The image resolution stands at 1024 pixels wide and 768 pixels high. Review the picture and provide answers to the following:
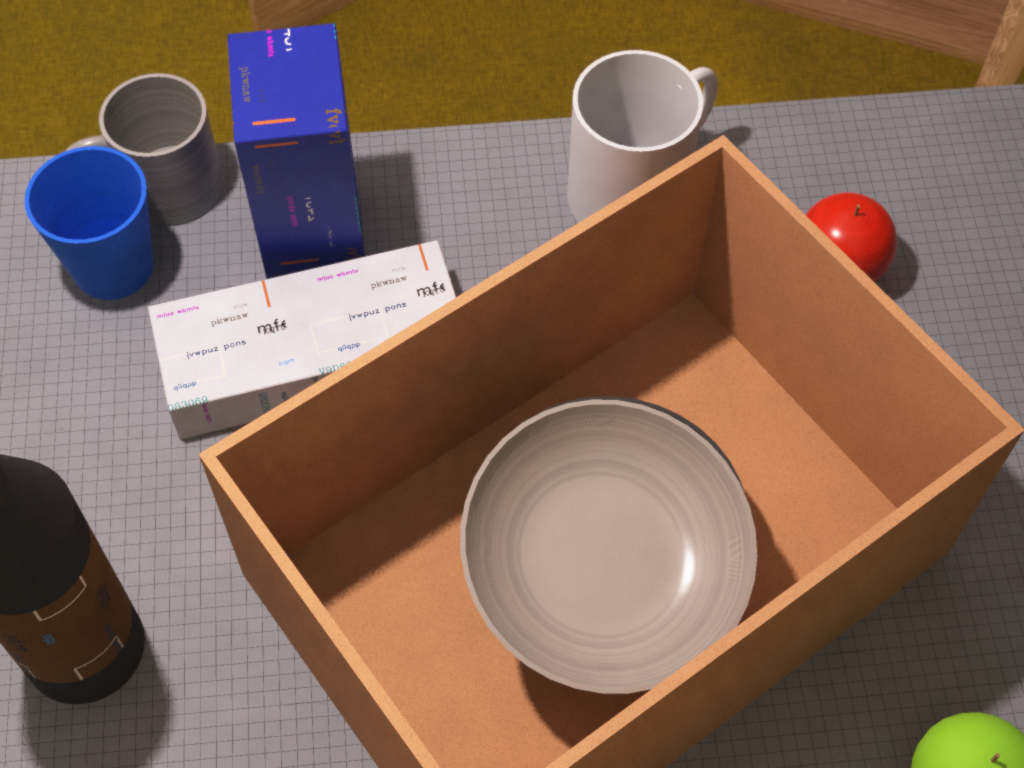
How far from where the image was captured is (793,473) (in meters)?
1.041

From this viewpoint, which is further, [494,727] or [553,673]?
[494,727]

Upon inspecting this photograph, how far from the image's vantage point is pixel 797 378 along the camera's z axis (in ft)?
3.437

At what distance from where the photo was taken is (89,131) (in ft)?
6.488

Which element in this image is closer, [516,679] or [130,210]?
[516,679]

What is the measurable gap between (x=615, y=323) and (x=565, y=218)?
12.1 cm

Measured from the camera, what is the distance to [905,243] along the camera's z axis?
113.9 cm

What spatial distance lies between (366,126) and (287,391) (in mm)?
1003

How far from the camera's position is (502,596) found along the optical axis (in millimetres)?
913

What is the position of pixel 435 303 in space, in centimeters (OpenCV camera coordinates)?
(-5.2, -5.5, 106.1)

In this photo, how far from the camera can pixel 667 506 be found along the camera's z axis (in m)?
0.952

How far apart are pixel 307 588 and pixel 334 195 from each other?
31.4cm

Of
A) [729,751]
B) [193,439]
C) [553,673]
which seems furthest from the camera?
[193,439]

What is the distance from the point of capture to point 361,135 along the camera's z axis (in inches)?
46.69

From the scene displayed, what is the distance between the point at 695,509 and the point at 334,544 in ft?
0.784

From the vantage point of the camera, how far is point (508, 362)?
3.291ft

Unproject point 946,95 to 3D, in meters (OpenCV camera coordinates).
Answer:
(0.338, -0.225, 1.209)
